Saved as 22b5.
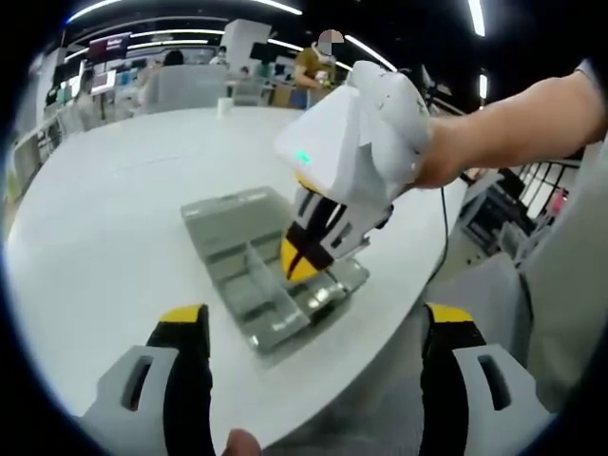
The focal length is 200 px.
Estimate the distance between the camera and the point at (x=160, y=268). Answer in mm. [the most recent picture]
202
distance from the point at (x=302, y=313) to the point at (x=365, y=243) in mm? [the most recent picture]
87
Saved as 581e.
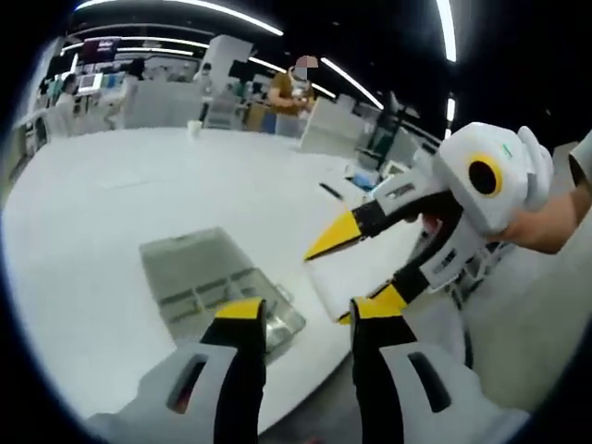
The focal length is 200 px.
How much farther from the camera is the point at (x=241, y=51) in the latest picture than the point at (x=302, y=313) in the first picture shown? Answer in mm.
2870
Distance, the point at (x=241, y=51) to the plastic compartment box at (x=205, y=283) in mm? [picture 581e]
4831
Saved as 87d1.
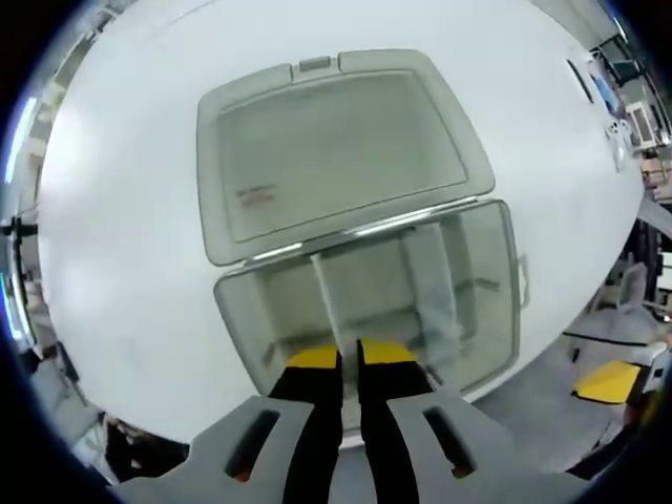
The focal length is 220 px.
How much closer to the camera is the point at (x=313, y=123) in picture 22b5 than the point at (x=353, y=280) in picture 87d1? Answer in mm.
52
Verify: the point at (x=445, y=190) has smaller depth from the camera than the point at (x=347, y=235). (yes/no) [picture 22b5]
no
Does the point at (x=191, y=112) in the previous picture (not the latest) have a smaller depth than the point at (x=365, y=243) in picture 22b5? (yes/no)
no
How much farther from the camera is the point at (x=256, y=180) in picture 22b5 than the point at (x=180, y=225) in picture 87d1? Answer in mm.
284
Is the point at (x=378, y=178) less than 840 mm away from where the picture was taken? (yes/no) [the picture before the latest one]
no
